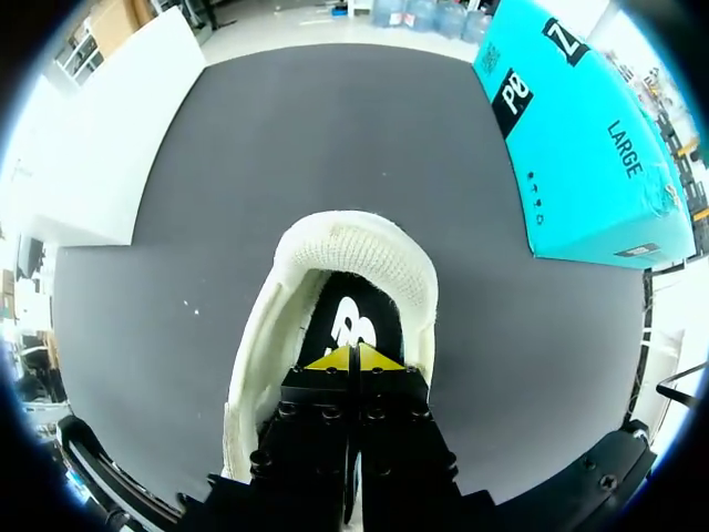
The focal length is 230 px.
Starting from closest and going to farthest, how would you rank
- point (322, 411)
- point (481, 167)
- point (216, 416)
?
point (322, 411) → point (216, 416) → point (481, 167)

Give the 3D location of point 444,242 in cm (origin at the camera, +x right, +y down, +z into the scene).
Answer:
(6.8, -1.5, 17.3)

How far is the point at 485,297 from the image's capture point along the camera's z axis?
166 mm

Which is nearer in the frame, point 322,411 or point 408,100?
point 322,411

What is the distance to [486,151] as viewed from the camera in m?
0.19

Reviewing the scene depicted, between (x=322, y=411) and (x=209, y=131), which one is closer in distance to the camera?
(x=322, y=411)

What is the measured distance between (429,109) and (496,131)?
0.08 meters

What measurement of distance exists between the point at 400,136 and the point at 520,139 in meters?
0.12

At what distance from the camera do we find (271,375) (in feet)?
0.35

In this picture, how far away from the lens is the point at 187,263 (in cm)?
16.7

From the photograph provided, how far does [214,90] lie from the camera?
8.07 inches

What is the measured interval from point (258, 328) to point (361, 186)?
0.428 feet

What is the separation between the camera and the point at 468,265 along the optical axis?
17.0cm

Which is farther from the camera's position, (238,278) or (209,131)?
(209,131)

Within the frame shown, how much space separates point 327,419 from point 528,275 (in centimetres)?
19.9

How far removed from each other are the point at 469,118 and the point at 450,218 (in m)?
0.13

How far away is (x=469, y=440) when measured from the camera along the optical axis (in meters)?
0.14

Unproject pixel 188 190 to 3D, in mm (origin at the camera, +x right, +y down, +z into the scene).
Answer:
(-163, -70, 179)

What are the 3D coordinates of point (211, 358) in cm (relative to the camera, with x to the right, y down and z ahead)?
(-11.9, 7.9, 15.4)

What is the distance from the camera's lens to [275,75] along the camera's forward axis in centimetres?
20.6

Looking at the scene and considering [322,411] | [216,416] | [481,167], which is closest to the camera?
[322,411]

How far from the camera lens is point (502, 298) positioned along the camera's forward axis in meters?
0.17

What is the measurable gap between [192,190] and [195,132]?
0.08 metres
